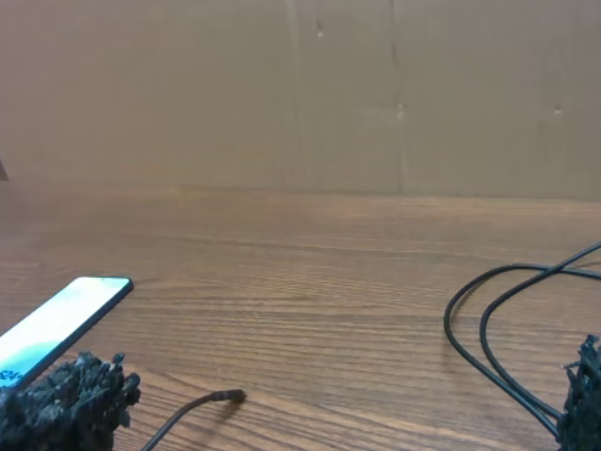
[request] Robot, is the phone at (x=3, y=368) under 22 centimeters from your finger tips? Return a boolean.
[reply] false
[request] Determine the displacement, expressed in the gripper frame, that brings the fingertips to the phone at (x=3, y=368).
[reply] left by 29.5 centimeters / down by 21.3 centimeters / forward by 22.7 centimeters
